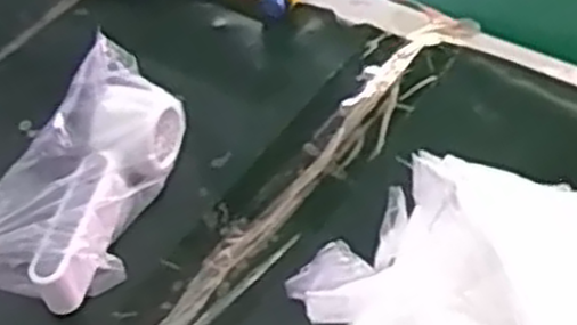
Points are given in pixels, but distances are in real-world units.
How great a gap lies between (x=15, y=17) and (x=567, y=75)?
0.46 meters

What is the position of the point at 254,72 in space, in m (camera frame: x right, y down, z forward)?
(-0.026, -0.069, 0.699)

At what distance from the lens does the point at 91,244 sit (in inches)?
22.22

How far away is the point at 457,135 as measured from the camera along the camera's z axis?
2.062ft

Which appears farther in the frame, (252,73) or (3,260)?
(252,73)

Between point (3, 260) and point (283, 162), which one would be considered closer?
point (3, 260)

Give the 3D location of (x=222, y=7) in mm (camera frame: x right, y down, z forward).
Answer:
(-54, -128, 754)

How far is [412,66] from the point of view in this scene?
669 mm

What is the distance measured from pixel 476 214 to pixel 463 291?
0.138 ft

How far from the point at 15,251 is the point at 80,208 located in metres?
0.05

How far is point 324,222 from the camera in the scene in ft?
1.89

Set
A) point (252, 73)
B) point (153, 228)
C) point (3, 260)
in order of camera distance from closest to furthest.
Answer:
point (3, 260) < point (153, 228) < point (252, 73)

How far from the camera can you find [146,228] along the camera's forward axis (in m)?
0.61

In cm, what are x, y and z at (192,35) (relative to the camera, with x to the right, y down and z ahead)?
(-7.7, -10.2, 73.1)

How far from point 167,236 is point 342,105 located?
6.44 inches

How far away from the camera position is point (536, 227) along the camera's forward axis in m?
0.48

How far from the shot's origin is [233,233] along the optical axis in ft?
1.96

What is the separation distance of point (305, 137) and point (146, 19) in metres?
0.19

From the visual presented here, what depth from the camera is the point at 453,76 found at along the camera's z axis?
65.5cm

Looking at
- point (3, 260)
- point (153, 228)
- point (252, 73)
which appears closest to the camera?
point (3, 260)

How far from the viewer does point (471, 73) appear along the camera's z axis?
25.63 inches

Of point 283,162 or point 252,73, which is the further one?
point 252,73

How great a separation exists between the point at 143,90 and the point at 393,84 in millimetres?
180
